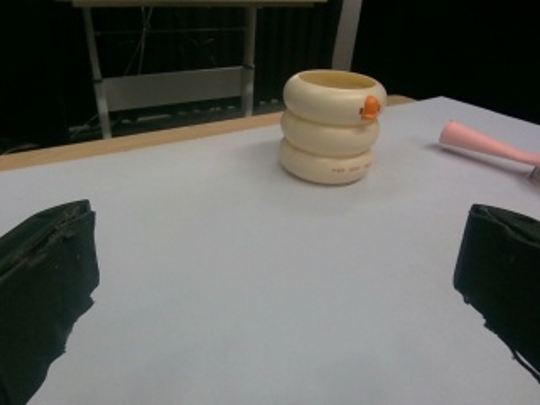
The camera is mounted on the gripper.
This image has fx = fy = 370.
need width of the cup
No need to be exact.
4 inches.
Which is farther away in this picture, the brush or the cup?
The brush.
